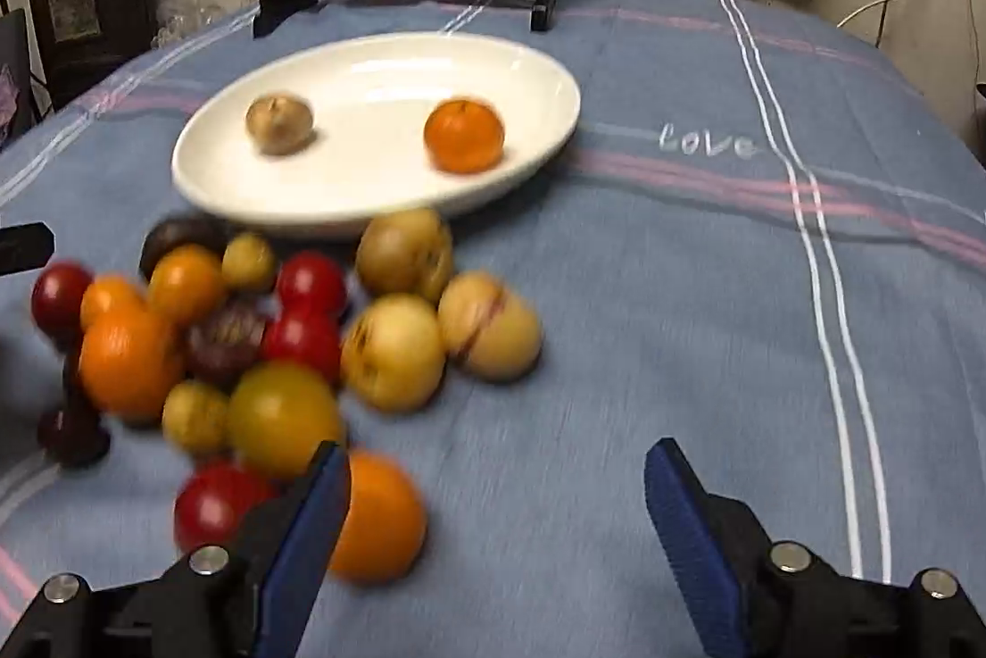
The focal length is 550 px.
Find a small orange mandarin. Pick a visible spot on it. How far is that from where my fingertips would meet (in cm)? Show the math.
Where the fingertips would meet: pixel (505, 460), depth ≈ 12.9 cm
Small orange mandarin: pixel (461, 131), depth ≈ 28.2 cm
Forward = object depth - fingertip depth = 28.2 - 12.9 = 15.3 cm
Right of the fingertips ≈ -2.2 cm
Down from the fingertips ≈ -13.1 cm
Distance = √(forward² + right² + down²) = √(15.3² + (-2.2)² + (-13.1)²) = 20.3 cm
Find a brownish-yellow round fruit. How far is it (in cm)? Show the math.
Location: (491, 333)
Edges: (443, 294), (532, 364)
Size in pixels = √((532 - 443)² + (364 - 294)²) = 113 px
True size ≈ 4.0 cm
Distance from the camera = focal length · true size / size in pixels = 550 · 4.0 / 113 = 19.5 cm
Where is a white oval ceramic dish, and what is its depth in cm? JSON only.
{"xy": [372, 91], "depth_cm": 38.3}
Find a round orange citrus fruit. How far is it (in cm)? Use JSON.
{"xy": [382, 535], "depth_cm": 13.6}
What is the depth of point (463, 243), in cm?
26.3
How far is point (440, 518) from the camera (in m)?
0.165
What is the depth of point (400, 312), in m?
0.184
